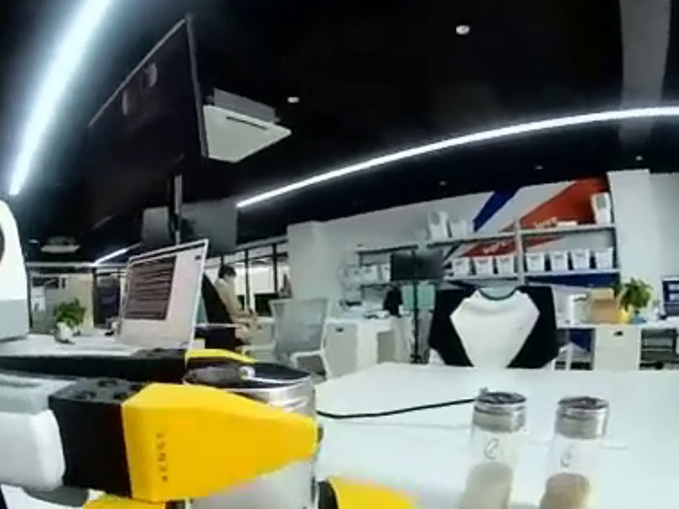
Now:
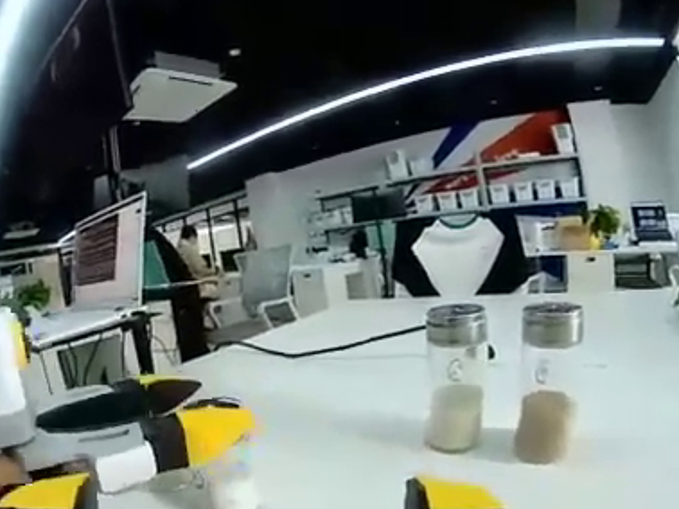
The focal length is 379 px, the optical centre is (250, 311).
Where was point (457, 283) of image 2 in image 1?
[490, 354]
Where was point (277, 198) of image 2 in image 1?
[317, 247]
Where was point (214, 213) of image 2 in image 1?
[253, 254]
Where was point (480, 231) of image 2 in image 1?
[517, 304]
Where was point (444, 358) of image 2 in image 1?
[483, 439]
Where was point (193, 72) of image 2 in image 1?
[249, 114]
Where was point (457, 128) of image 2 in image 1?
[499, 192]
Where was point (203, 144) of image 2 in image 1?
[253, 187]
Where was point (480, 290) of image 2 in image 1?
[511, 363]
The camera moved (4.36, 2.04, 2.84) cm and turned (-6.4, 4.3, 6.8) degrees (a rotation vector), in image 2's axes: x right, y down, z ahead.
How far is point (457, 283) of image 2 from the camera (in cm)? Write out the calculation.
Same point in image 1: (490, 354)
Lens distortion: too large to triangulate
Depth by eye ~ 107.0 cm
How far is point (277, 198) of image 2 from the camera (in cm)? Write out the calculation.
Same point in image 1: (317, 247)
Lens distortion: small
Corrected for the turn = (317, 247) rotated by (6.4, -4.3, -6.8) degrees = (279, 197)
Parallax in x = 279 - 277 = 2 px, too small to triangulate
Depth by eye ~ 556.3 cm
